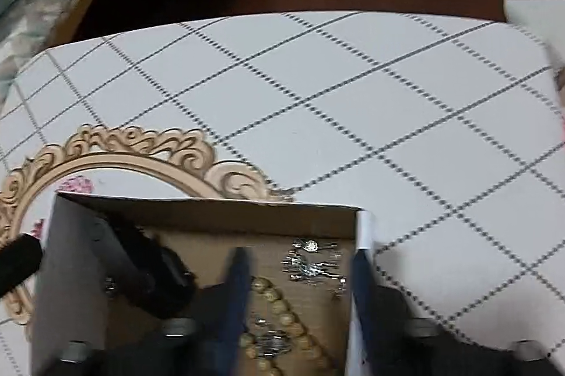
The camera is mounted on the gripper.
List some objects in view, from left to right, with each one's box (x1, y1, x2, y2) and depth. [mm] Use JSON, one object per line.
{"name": "black plastic object", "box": [88, 211, 196, 318], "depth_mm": 182}
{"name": "silver jewelry", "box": [245, 314, 293, 359], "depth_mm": 194}
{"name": "silver jewelry", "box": [282, 239, 346, 297], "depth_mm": 212}

